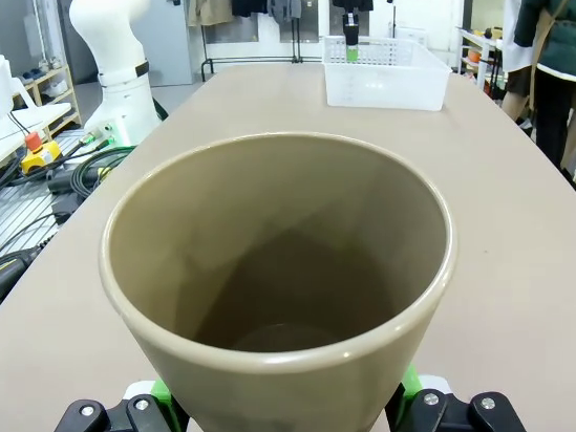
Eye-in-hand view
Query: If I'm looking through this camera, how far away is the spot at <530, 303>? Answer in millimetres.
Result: 255 millimetres
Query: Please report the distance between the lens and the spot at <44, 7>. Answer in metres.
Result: 3.00 metres
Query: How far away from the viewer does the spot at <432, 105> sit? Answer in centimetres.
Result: 59 centimetres
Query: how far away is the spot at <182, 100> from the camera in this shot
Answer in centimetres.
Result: 332 centimetres
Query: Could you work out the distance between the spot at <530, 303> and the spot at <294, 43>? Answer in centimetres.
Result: 386 centimetres
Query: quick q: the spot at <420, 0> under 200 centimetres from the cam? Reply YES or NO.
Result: NO
